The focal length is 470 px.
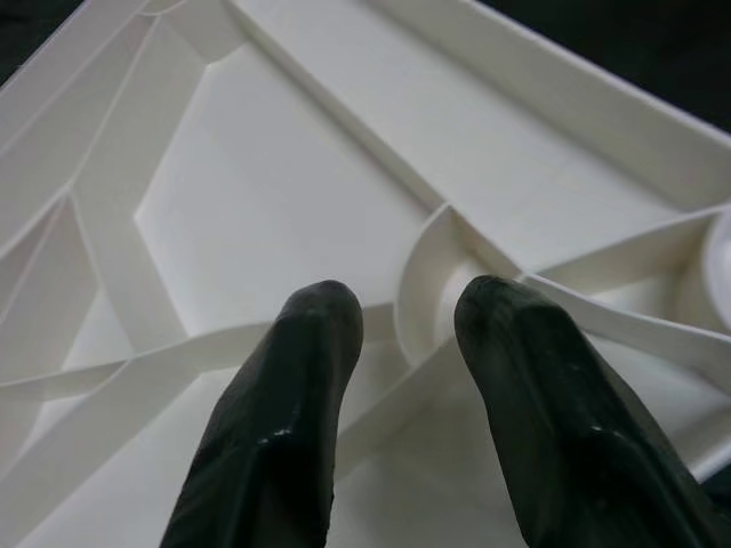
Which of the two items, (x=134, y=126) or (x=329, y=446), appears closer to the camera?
(x=329, y=446)

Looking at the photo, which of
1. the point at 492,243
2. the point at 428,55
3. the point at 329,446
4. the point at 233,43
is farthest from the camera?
the point at 233,43

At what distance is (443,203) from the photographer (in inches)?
5.36

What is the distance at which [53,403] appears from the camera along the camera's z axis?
0.545ft

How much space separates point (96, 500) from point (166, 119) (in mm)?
163

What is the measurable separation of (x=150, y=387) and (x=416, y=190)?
0.108m

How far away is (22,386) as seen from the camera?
16.8cm

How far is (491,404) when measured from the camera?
0.267ft

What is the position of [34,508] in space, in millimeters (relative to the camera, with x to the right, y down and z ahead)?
(-109, 76, 151)

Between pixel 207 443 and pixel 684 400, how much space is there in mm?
97

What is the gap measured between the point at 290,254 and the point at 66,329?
9.8 centimetres

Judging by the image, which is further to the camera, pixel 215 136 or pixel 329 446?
pixel 215 136

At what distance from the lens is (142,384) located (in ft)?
0.501

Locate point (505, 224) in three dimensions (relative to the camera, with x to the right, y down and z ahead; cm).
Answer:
(3.7, -1.4, 13.0)

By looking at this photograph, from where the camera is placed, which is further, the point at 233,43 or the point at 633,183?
the point at 233,43

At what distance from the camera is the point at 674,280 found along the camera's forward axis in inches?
4.28

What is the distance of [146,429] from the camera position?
155 millimetres

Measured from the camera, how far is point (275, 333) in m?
0.074

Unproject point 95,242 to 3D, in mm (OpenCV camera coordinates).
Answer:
(-111, -13, 187)

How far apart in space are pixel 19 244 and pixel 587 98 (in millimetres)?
220

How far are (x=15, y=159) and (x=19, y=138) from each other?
1.1 cm

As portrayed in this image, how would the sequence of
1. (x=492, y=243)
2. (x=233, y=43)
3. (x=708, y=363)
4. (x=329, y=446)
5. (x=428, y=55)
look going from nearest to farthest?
(x=329, y=446) < (x=708, y=363) < (x=492, y=243) < (x=428, y=55) < (x=233, y=43)

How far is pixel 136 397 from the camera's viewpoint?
15.2cm
